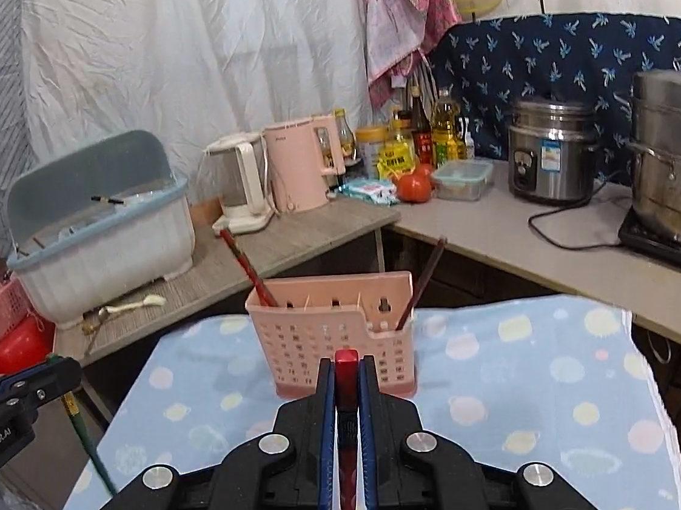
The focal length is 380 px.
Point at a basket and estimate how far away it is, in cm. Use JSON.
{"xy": [327, 315], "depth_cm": 39.7}
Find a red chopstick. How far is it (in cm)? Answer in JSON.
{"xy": [262, 290], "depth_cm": 45.5}
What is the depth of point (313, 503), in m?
0.060
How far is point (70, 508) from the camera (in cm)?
32.0
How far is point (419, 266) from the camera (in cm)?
104.4
